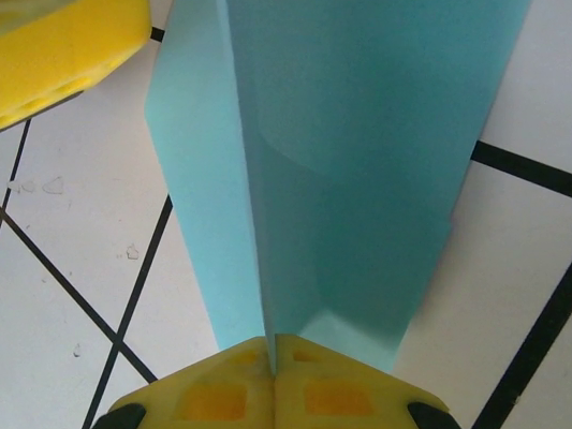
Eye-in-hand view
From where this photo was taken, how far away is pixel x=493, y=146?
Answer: Roughly 8.5cm.
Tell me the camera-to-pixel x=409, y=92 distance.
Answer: Roughly 9.0cm.
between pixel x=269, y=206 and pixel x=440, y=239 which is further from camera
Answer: Pixel x=269, y=206.
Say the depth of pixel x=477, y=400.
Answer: Roughly 8.5cm.
